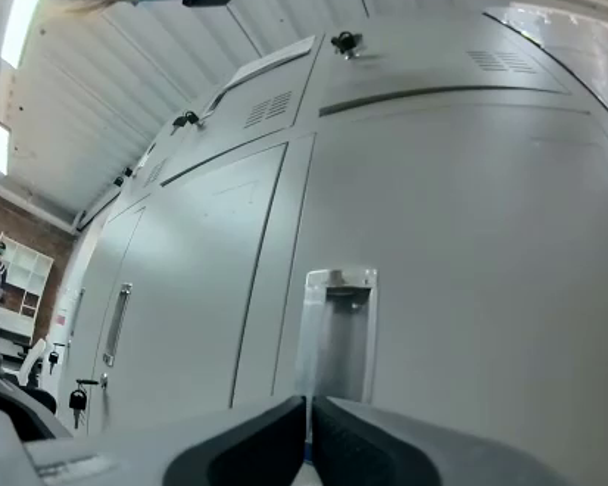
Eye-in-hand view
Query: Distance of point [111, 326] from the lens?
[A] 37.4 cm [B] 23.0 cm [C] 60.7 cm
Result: [B]
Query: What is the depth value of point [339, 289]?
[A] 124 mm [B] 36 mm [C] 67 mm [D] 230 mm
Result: [A]
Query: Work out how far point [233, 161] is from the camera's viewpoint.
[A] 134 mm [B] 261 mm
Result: [B]
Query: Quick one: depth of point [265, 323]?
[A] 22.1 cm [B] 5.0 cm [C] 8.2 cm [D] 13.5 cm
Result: [D]
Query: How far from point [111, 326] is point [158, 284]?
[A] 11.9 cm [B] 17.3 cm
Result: [A]
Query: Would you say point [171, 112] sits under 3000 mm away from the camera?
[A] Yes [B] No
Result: [A]
